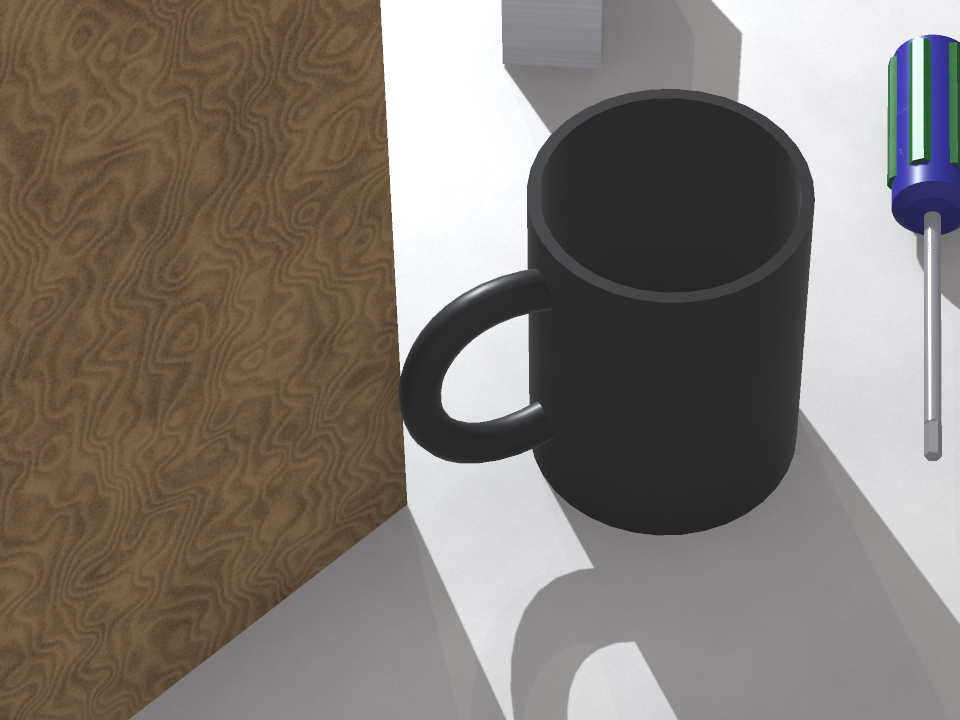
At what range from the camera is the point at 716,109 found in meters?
0.879

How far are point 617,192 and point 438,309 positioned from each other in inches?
2.87

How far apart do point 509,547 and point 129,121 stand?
0.203m

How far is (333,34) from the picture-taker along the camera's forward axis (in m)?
0.776

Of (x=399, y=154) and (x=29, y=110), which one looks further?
(x=399, y=154)

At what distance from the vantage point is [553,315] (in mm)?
865

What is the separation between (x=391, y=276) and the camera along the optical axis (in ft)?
2.780

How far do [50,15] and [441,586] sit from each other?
239mm

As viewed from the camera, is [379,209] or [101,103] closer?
[101,103]

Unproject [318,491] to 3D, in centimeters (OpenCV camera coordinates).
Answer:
(-3.8, 3.1, 87.9)

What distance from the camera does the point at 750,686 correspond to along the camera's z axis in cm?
87.8

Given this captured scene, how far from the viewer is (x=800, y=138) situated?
0.989 metres

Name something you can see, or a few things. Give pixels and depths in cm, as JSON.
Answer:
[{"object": "mug", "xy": [634, 362], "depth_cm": 85.8}]

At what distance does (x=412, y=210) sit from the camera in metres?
0.975

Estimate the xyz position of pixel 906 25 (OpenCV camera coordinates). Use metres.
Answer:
(0.115, -0.090, 1.015)

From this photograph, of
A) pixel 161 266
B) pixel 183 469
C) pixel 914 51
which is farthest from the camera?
pixel 914 51

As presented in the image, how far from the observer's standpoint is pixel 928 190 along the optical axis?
3.116 ft

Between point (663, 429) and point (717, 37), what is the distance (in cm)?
17.4
